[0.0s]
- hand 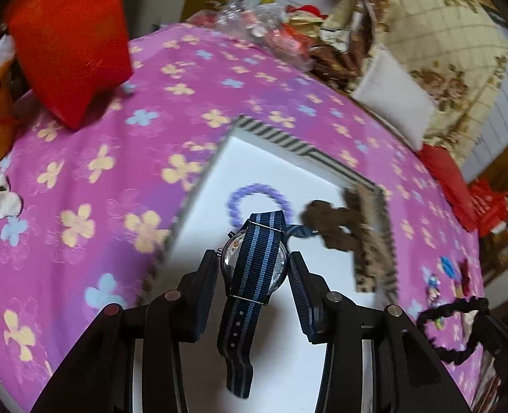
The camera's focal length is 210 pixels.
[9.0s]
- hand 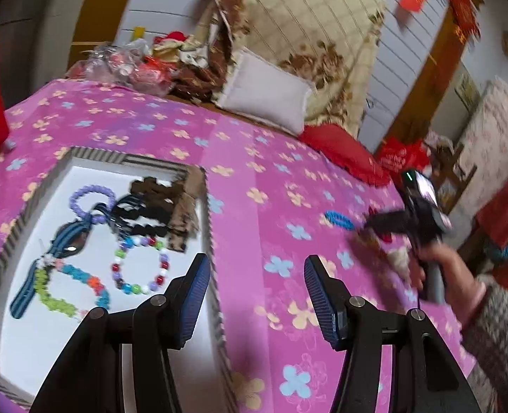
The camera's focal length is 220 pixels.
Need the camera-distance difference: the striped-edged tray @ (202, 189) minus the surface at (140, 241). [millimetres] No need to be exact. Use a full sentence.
Relative to the surface at (140, 241), the striped-edged tray @ (202, 189) is further back by 65 millimetres.
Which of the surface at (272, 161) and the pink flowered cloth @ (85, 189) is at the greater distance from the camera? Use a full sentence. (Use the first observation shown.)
Between the surface at (272, 161) and the pink flowered cloth @ (85, 189), the more distant from the lens is the surface at (272, 161).
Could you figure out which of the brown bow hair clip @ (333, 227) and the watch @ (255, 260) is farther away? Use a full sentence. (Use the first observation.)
Given the brown bow hair clip @ (333, 227) and the watch @ (255, 260), the farther one from the lens is the brown bow hair clip.
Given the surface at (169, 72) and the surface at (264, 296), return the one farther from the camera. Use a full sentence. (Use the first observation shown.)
Depth comparison of the surface at (169, 72) and the surface at (264, 296): the farther is the surface at (169, 72).
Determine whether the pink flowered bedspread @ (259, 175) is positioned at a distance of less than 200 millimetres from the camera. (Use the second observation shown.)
Nope
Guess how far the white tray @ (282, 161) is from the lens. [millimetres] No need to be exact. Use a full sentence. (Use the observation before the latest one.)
From the lens, the white tray @ (282, 161) is about 260 millimetres away.
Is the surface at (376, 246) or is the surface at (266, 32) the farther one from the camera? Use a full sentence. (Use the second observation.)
Looking at the surface at (376, 246) and the surface at (266, 32), the one further back is the surface at (266, 32).
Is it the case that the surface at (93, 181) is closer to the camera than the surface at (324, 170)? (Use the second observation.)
Yep
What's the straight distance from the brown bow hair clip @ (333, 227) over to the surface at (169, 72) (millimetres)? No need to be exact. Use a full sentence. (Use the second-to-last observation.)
The brown bow hair clip @ (333, 227) and the surface at (169, 72) sit about 363 millimetres from each other.
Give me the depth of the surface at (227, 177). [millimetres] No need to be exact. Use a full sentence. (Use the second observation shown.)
The estimated depth of the surface at (227, 177) from the camera is 396 millimetres.
